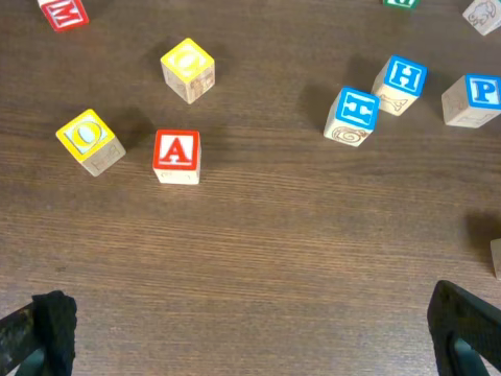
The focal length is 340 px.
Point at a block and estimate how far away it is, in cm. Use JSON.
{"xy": [87, 136], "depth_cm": 23.5}
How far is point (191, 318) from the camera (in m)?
0.233
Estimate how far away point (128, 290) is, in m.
0.236
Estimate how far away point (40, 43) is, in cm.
29.2
